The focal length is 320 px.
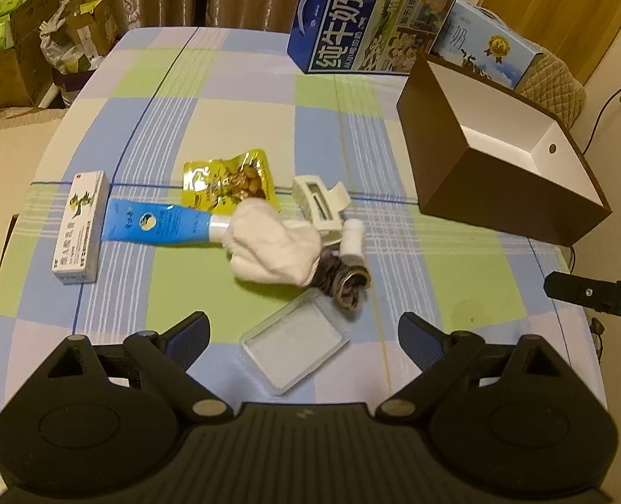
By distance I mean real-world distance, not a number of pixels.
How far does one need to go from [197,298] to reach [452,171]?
29.5cm

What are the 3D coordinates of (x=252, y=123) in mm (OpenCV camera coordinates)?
(-78, -173, 408)

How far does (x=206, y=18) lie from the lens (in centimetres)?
115.2

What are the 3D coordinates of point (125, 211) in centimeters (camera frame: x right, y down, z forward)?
(-18.7, -4.0, 28.8)

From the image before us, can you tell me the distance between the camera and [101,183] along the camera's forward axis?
285 millimetres

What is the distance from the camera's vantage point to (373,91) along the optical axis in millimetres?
524

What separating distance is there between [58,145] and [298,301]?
14.75 inches

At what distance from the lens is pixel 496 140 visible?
1.791 feet

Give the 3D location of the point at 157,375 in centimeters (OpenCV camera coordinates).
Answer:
(-3.8, 3.2, 7.1)

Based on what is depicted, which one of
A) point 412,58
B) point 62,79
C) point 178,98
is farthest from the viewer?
point 62,79

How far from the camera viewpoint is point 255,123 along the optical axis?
0.409 m

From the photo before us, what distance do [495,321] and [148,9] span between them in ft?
5.518

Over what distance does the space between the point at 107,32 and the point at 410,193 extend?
105.9 cm

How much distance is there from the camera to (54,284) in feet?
0.793

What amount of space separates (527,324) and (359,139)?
0.347 m

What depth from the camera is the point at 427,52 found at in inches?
21.46

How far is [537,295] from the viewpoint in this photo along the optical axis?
375mm

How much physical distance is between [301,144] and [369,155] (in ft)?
0.312

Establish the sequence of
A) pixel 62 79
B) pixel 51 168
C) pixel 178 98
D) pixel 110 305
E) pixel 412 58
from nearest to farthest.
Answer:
1. pixel 110 305
2. pixel 51 168
3. pixel 178 98
4. pixel 412 58
5. pixel 62 79

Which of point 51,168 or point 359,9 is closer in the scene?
point 51,168

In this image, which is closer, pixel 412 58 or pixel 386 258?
pixel 386 258

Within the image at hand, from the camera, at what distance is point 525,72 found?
0.453m
